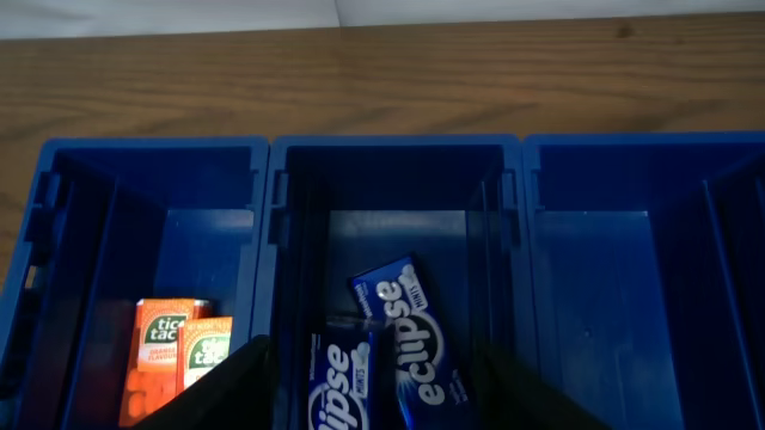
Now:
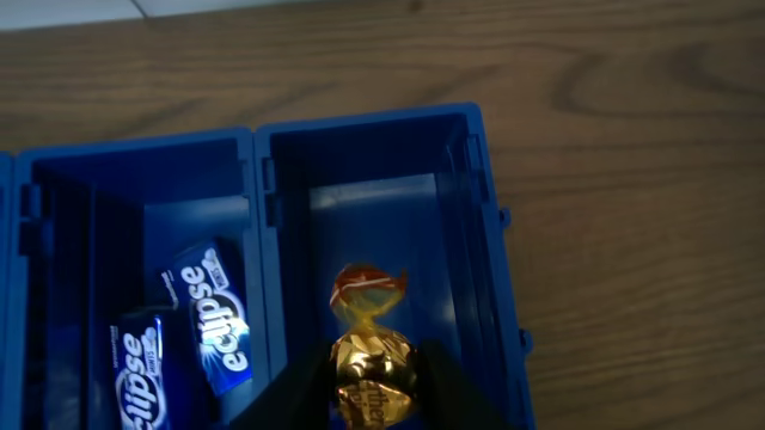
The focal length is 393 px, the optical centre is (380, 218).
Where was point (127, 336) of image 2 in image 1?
[332, 347]
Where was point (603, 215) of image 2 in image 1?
out of view
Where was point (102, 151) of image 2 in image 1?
[354, 144]
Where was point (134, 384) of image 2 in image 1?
[332, 401]
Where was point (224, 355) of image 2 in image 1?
[419, 385]
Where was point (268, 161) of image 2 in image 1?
[533, 175]
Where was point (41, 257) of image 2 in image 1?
[280, 249]
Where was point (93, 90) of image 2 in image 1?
[288, 90]
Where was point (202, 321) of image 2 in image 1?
[399, 343]
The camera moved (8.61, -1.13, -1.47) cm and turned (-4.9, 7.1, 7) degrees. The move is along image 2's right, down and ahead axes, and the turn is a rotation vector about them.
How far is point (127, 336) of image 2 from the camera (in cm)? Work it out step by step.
Same point in image 1: (332, 347)
Lens distortion: small
With the camera's turn undone = (332, 347) rotated by (4.9, -7.1, -7) degrees = (298, 321)
Parallax in x = 298 − 127 = 171 px
Pixels from centre = 298 − 380 = -82 px
Depth = (focal length × move right − pixels from centre × move ahead) / parallax = (393 × 8.61 − (-82) × (-1.47)) / 171 = (3383.73 − 120.54) / 171 = 3263.19 / 171 = 19.1 cm
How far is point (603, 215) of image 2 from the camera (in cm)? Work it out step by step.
Same point in image 1: out of view, so can't triangulate
Estimated depth ≈ 25.1 cm
